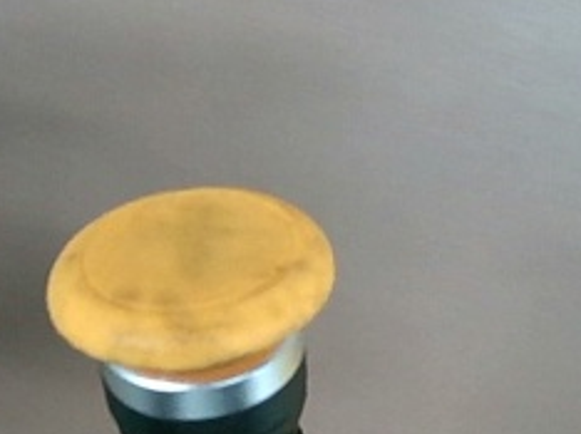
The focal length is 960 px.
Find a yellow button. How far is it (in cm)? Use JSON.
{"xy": [192, 281], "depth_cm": 12.5}
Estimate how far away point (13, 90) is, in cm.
30.4
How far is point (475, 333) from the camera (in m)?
0.311
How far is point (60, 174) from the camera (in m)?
0.307
